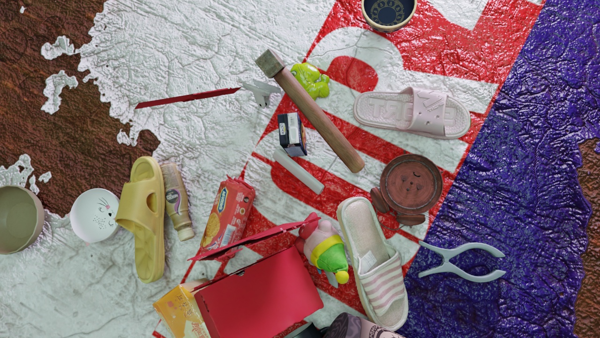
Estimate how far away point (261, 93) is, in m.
0.896
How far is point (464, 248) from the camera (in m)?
0.827
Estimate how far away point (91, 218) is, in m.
0.910
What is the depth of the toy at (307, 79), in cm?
92.9
